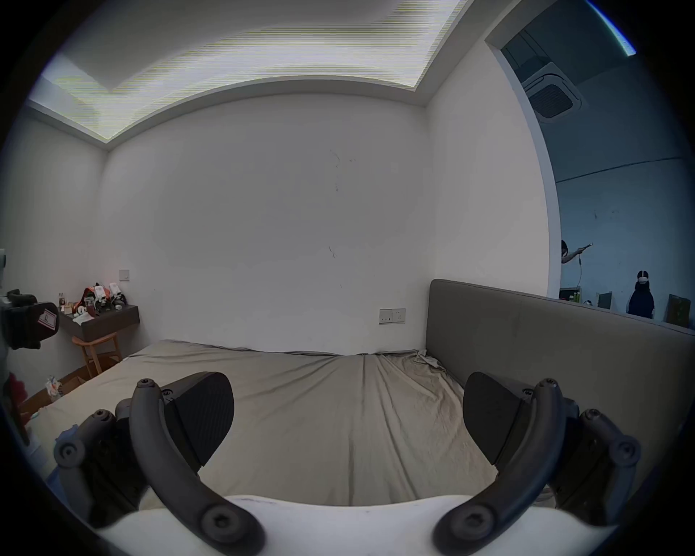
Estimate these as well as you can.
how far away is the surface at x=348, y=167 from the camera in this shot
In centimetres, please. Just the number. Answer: 117.5
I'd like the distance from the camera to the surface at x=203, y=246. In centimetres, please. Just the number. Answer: 111.9
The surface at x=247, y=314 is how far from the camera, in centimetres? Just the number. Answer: 119.1
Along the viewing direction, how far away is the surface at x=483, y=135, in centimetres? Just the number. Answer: 71.0
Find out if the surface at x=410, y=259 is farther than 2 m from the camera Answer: nope
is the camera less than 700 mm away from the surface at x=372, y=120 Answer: nope
